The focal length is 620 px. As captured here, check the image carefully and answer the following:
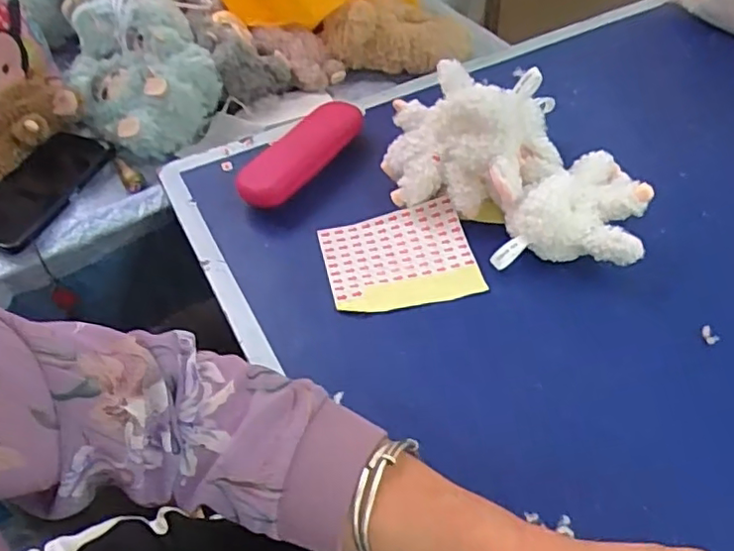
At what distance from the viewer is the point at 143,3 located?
2.202 feet

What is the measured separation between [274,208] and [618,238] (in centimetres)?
28.4

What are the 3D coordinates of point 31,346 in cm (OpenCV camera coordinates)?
(-15.9, 3.3, 29.2)

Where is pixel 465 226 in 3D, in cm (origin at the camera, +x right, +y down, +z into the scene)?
(8.5, -4.2, 53.4)

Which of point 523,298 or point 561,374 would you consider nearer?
point 561,374

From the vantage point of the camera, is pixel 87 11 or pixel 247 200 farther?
pixel 87 11

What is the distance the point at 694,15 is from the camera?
72.4cm

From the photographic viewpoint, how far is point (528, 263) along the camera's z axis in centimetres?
50.0

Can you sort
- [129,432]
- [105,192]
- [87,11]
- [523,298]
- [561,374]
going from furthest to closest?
[87,11] > [105,192] > [523,298] > [561,374] > [129,432]

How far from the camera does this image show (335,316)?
1.582 feet

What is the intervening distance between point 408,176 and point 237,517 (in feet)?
0.989

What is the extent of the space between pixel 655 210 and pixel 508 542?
0.349 meters

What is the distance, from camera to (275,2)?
26.80 inches

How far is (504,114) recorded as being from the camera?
1.602ft

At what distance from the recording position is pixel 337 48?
693 mm

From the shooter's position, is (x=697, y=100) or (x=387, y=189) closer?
(x=387, y=189)

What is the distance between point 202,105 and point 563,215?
1.269ft

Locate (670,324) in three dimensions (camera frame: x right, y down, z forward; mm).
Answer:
(223, 36, 454)

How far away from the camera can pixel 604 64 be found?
67.9cm

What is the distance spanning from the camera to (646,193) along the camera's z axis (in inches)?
18.85

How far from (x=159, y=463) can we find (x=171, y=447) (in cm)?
1.3

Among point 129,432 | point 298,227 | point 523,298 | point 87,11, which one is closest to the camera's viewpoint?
point 129,432

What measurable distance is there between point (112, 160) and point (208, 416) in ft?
1.263
